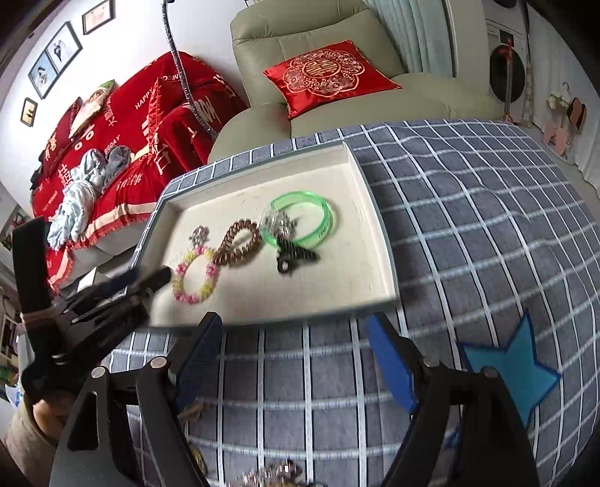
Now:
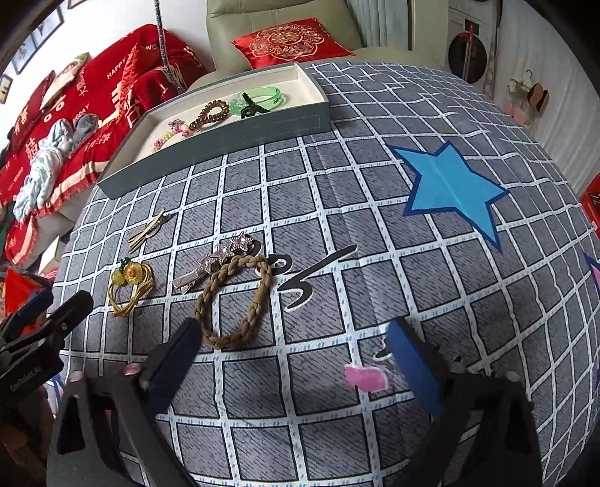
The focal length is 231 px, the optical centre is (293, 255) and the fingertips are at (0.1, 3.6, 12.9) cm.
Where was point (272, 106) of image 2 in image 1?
[319, 241]
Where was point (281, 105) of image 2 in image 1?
[330, 236]
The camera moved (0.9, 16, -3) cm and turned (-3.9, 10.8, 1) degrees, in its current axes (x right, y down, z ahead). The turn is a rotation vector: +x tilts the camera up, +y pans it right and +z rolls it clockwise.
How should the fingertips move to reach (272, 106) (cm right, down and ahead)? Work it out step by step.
Same point in image 1: (319, 241)
Lens distortion: too large to triangulate
Depth by eye ≈ 24.9 cm
Right of the camera ≈ -2.7 cm
Down from the camera ≈ -19.0 cm
From the fingertips = (right, down, depth) − fingertips = (-2.7, -19.0, 24.9) − (0.1, 3.6, 12.9) = (-2.8, -22.6, 12.0) cm
If I closed now, would that point be between the fingertips? no
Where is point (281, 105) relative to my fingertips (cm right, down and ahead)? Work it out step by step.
Same point in image 1: (330, 236)
Lens distortion: too large to triangulate
Depth by eye ≈ 25.4 cm
Right of the camera ≈ -1.6 cm
Down from the camera ≈ -19.5 cm
From the fingertips = (right, down, depth) − fingertips = (-1.6, -19.5, 25.4) − (0.1, 3.6, 12.9) = (-1.7, -23.1, 12.5) cm
If I closed now, would that point be between the fingertips? no
